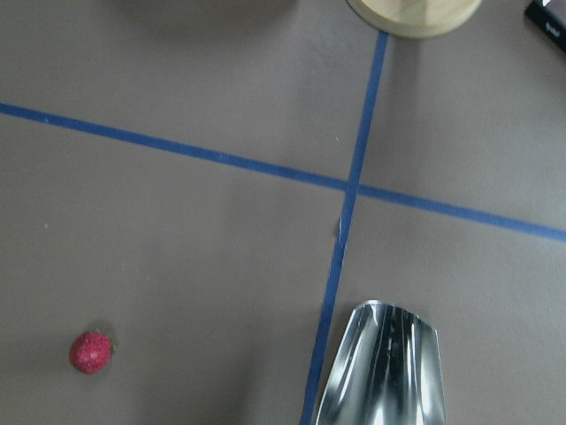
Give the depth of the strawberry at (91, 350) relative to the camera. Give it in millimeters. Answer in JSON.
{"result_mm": 321}
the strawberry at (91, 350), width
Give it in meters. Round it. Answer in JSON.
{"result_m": 0.03}
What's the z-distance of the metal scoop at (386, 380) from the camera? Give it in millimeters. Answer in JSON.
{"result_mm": 332}
